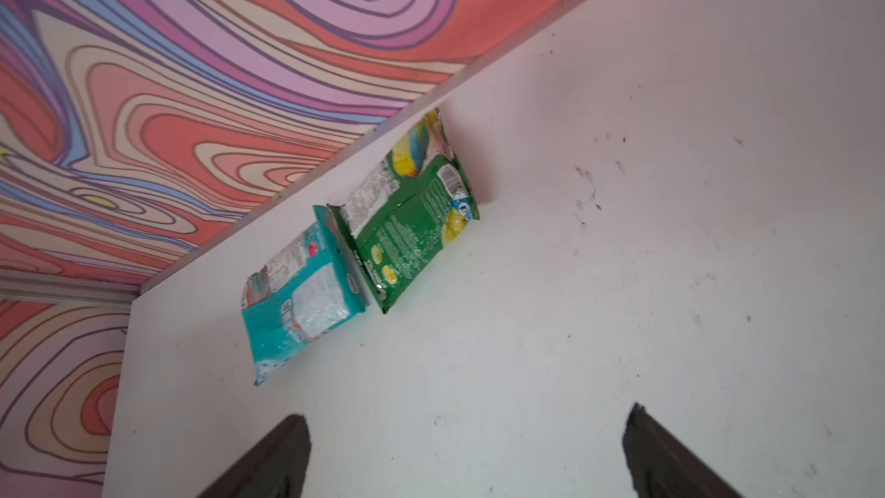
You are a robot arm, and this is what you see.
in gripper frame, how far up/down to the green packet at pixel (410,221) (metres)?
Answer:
0.035 metres down
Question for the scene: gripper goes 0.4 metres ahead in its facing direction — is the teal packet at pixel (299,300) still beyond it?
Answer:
No
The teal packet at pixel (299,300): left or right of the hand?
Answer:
Left
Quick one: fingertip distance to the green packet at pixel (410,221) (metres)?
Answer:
0.228 metres
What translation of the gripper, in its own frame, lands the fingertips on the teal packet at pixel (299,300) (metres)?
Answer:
0.176 metres left; 0.123 metres down; 0.228 metres forward
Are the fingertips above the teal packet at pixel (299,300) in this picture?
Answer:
No
